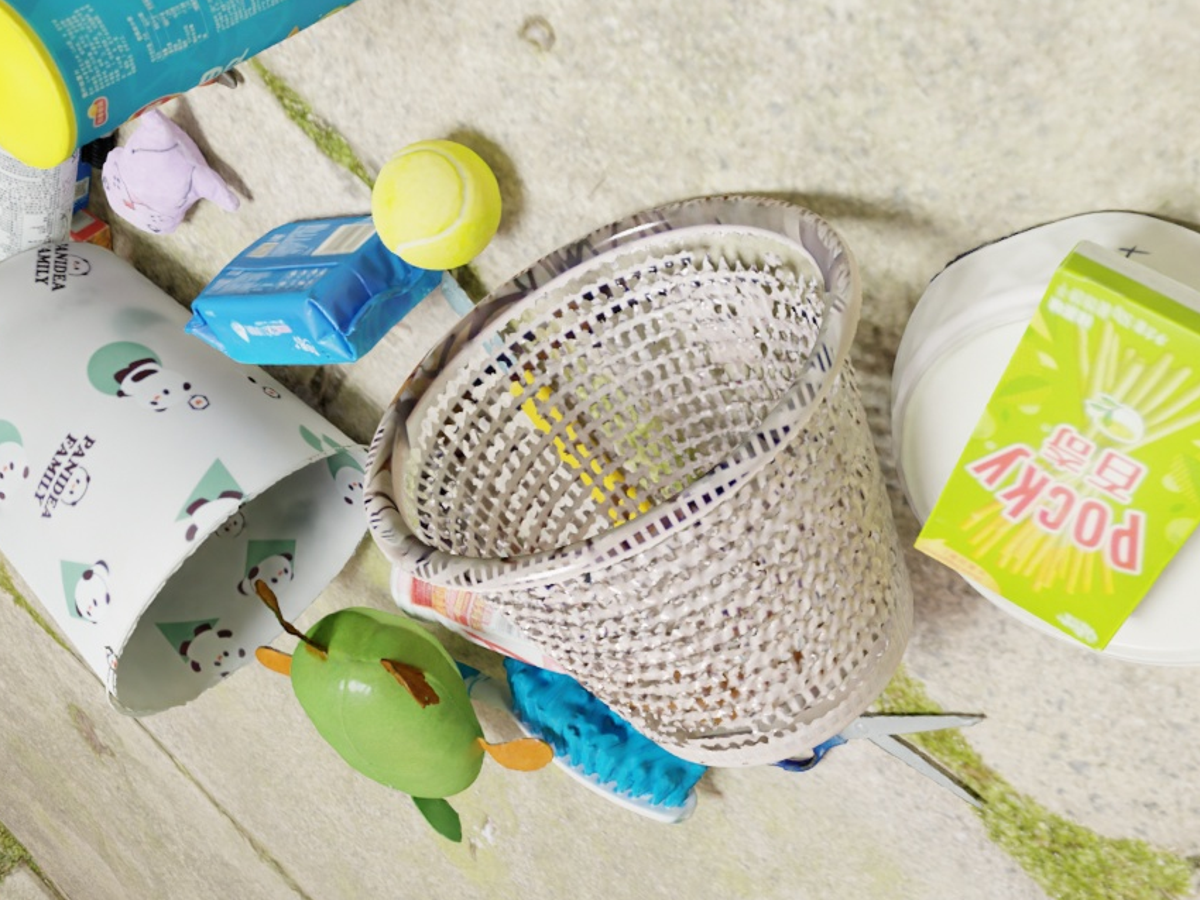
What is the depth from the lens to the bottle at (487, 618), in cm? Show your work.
Edge pixels: (390, 589), (565, 668)
Real size across the line of sight ≈ 12.0 cm
Apparent size = √((565 - 390)² + (668 - 589)²) = 192 px
Focal length ≈ 1300 px
Distance from the camera = focal length × real size / apparent size = 1300 × 12.0 / 192 = 81.2 cm
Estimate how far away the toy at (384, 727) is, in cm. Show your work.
Edge pixels: (254, 582), (468, 787)
Real size across the line of sight ≈ 19.7 cm
Apparent size = √((468 - 254)² + (787 - 582)²) = 296 px
Distance from the camera = focal length × real size / apparent size = 1300 × 19.7 / 296 = 86.5 cm
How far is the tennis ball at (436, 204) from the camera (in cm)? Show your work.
Edge pixels: (371, 204), (502, 204)
Real size across the line of sight ≈ 6.6 cm
Apparent size = 502 - 371 = 131 px
Distance from the camera = focal length × real size / apparent size = 1300 × 6.6 / 131 = 65.5 cm
